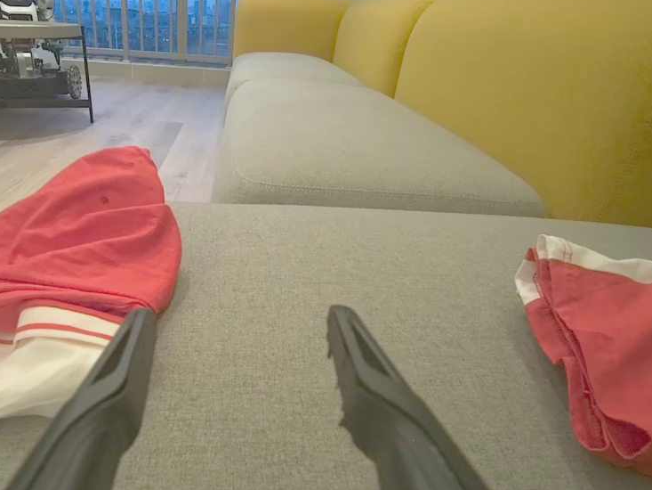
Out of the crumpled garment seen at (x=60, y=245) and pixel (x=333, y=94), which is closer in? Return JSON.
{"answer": "crumpled garment seen at (x=60, y=245)"}
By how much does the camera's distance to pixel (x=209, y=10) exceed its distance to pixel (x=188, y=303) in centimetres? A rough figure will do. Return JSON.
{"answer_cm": 287}
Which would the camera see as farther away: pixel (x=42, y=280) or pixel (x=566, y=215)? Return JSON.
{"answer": "pixel (x=566, y=215)"}
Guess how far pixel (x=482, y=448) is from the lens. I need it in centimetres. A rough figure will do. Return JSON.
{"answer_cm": 25}
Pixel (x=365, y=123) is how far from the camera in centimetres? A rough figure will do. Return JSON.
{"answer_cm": 105}
